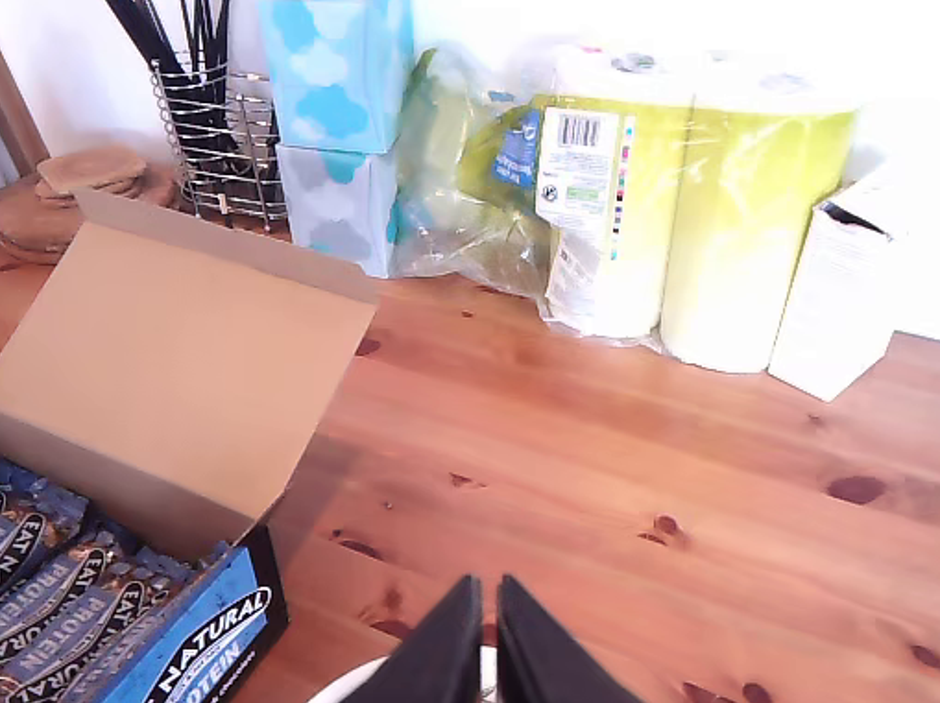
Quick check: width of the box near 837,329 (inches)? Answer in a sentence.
Edge to edge, the box near 837,329 spans 2.9 in.
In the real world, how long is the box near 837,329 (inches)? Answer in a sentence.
The longest measurement of the box near 837,329 is around 6.8 in.
